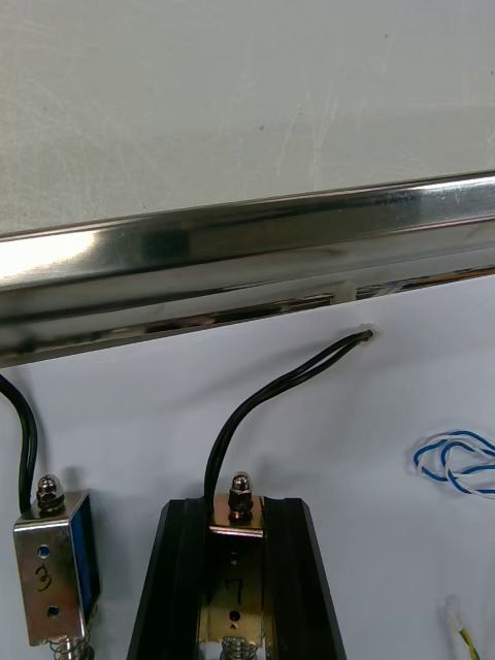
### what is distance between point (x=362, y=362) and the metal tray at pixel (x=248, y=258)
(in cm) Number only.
5.6

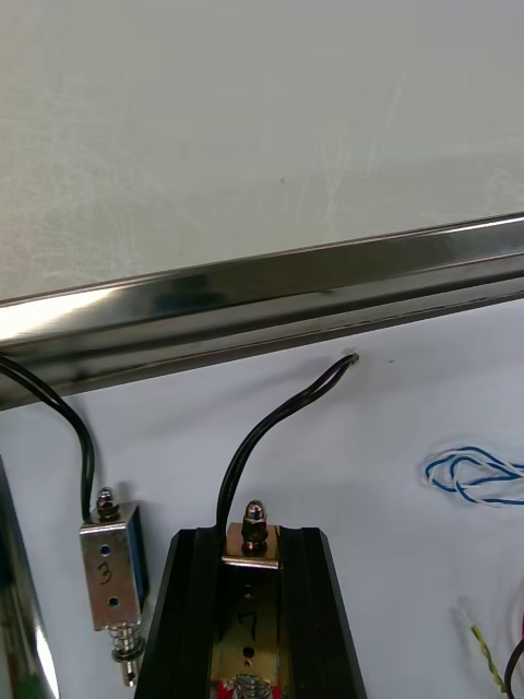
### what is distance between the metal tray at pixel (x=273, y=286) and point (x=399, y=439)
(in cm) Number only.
7.5

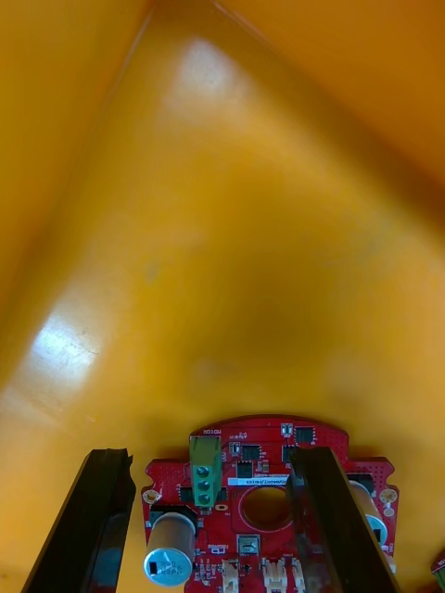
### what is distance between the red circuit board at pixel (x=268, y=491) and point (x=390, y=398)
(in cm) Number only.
5.7

